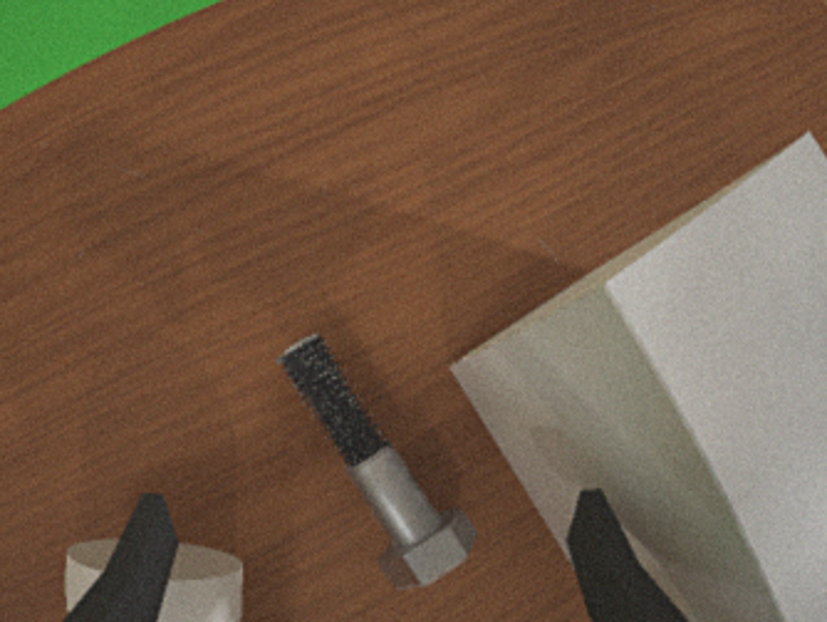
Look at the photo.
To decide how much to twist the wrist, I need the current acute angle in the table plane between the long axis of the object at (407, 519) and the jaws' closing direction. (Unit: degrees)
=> 58
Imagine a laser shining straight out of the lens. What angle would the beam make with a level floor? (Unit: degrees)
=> 76
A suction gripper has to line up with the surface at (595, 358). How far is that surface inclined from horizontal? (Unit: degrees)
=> 90
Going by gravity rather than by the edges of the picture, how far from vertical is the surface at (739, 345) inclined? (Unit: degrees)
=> 90
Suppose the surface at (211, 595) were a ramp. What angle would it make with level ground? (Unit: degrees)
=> 52
